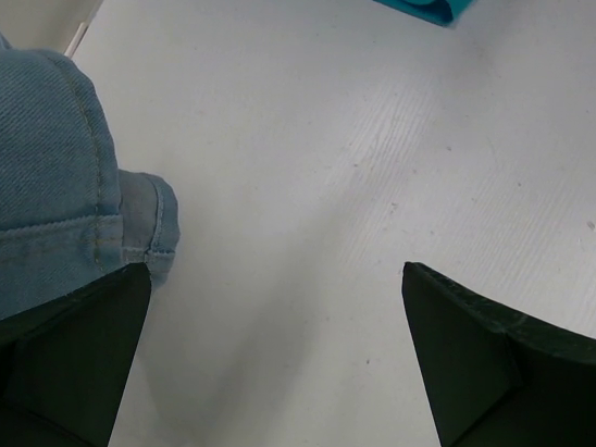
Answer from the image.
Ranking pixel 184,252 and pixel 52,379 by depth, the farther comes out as pixel 184,252.
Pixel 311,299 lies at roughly 383 mm from the camera.
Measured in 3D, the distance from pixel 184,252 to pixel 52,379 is 341 mm.
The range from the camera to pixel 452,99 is 381 mm.
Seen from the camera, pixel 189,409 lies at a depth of 394 mm.
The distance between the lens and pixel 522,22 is 377 mm.
